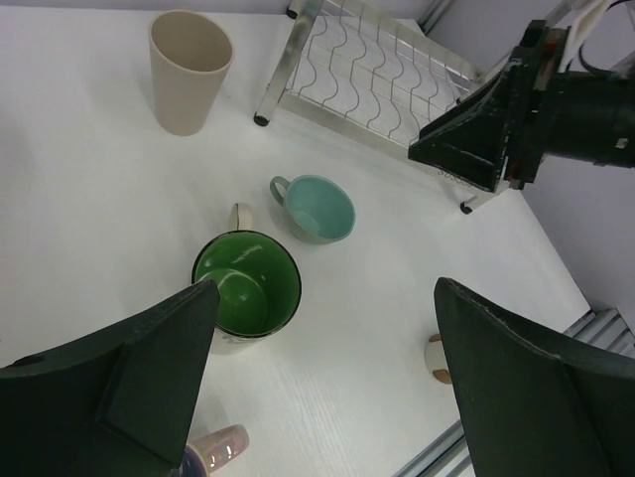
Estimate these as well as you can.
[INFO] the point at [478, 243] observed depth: 66.0 centimeters
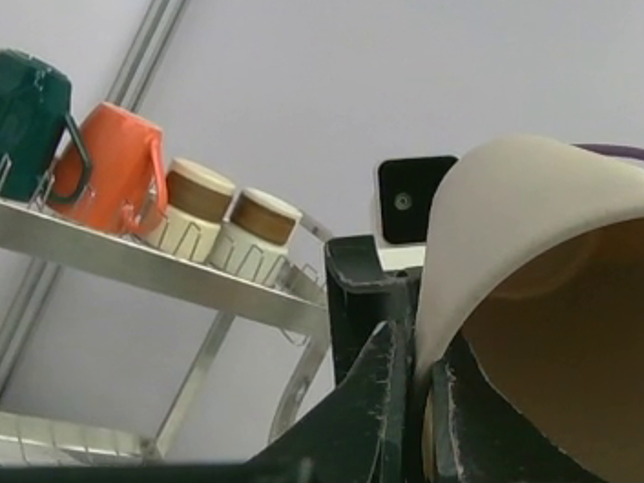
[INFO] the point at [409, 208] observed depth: 33.8 centimeters
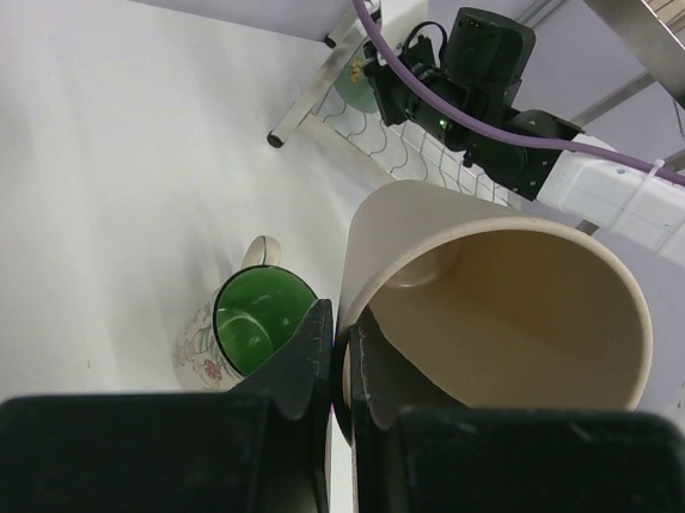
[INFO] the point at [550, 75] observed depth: 86.0 centimeters
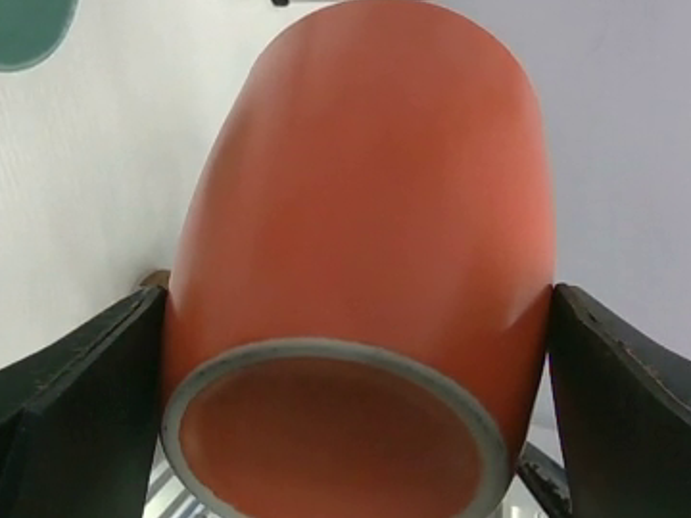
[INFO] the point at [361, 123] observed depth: 12.3 centimeters
